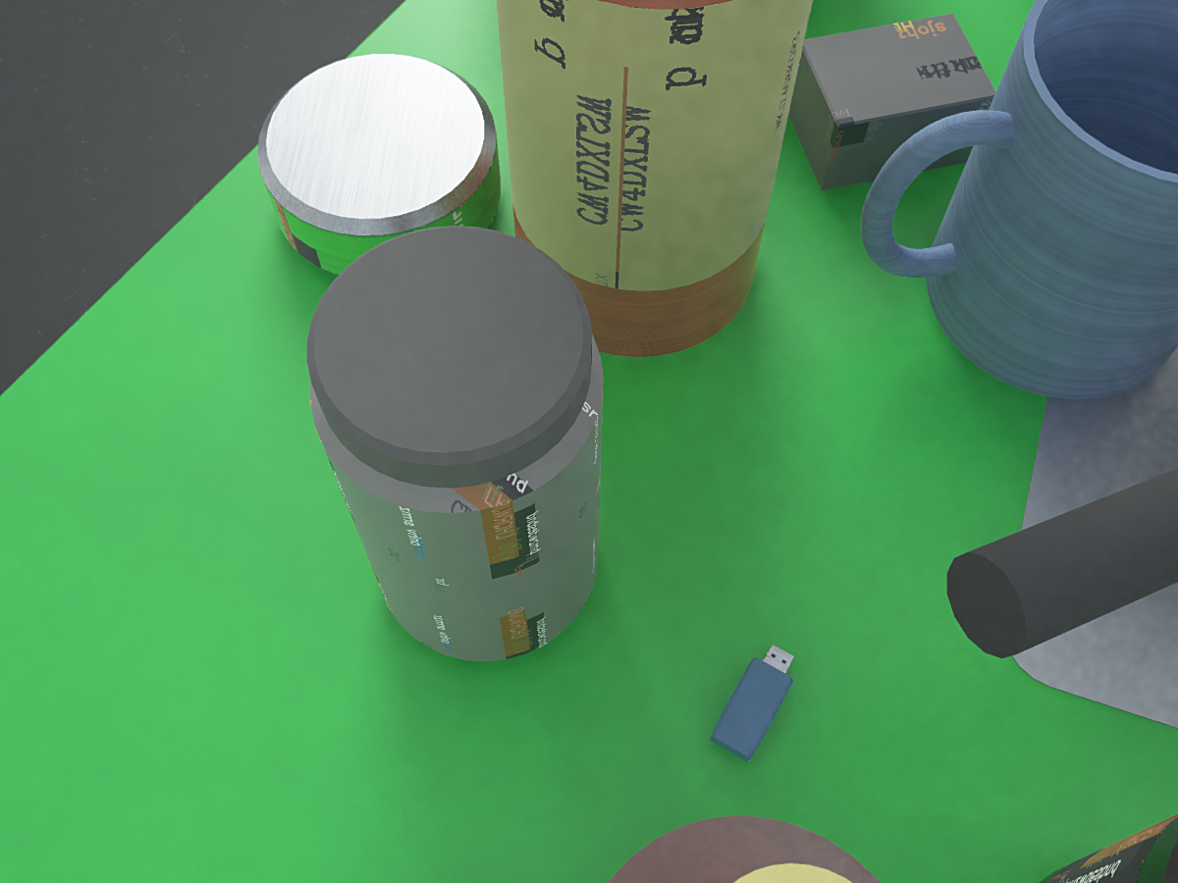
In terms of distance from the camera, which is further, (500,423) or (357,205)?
(357,205)

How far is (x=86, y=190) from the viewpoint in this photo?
144.0 cm

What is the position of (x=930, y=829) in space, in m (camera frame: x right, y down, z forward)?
(0.099, 0.112, 0.347)

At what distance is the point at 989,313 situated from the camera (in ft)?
1.311

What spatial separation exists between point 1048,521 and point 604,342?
0.203 metres

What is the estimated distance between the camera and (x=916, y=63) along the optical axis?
44.2 cm

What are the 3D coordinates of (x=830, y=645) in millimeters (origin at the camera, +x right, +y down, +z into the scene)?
(75, 63, 374)

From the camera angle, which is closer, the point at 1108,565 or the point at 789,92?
the point at 1108,565

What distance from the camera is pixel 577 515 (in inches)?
12.13

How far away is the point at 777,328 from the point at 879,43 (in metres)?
0.116

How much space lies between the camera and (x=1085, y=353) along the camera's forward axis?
39.1 cm

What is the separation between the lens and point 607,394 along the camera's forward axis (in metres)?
0.416

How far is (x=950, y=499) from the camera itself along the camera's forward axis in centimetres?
39.8

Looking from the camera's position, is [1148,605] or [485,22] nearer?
[1148,605]

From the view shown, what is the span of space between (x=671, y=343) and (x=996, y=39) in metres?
0.209

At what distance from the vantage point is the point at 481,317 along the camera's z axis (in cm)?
27.2

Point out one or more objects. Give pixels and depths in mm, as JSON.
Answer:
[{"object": "box", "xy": [883, 94], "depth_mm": 435}, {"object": "can", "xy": [377, 156], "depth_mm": 421}]

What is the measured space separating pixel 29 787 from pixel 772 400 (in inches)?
10.33
